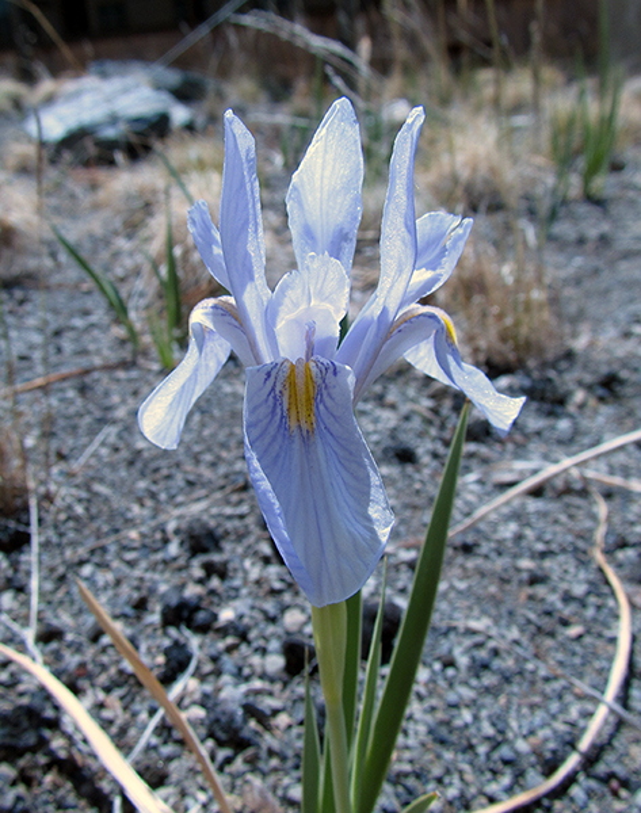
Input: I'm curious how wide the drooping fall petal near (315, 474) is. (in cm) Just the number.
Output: 2.1
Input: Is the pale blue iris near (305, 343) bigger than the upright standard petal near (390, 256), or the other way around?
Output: pale blue iris
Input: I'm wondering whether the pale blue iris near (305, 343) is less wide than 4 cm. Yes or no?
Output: no
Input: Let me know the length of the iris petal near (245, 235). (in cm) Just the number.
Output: 4.7
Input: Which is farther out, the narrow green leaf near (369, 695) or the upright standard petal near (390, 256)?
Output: narrow green leaf
